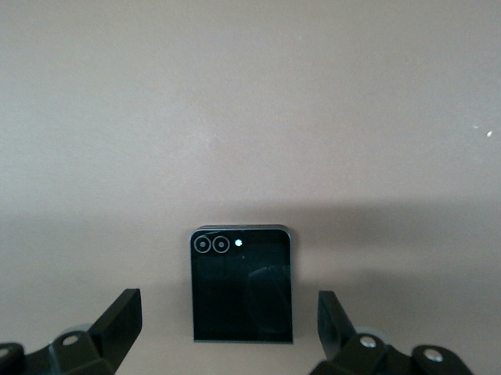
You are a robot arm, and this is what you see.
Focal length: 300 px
(1) How far apart are the fingertips and the small square black phone? [cm] Tell me briefly.
Solution: About 5.6 cm from the small square black phone.
